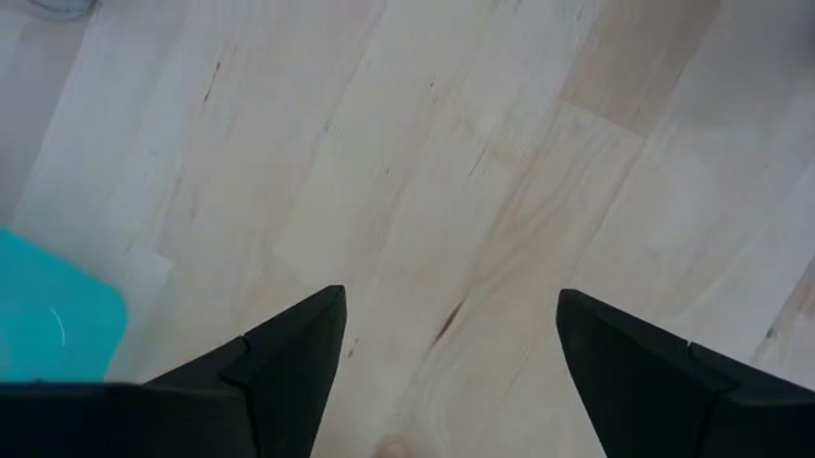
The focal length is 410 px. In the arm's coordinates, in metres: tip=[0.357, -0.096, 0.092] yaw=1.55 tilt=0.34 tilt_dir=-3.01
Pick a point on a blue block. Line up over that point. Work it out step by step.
Blue block: at (64, 312)
Where the gripper would land: (442, 268)
Offset right in the picture ≈ -0.173 m
Offset up in the picture ≈ -0.018 m
Picture right, in the arm's axes = (cos(yaw), sin(yaw)) = (cos(1.55), sin(1.55)) = (0.021, 1.000)
Picture up, in the arm's axes = (-sin(yaw), cos(yaw)) = (-1.000, 0.021)
Move = offset right * picture right + offset up * picture up = -0.173 * (0.021, 1.000) + (-0.018) * (-1.000, 0.021) = (0.014, -0.173) m
Target = tip + move = (0.357, -0.096) + (0.014, -0.173) = (0.371, -0.269) m
Distance to move = sqrt(0.014^2 + (-0.173)^2) = 0.174 m
Lined up already (within 0.02 m)? 0.174 >= 0.02, so no
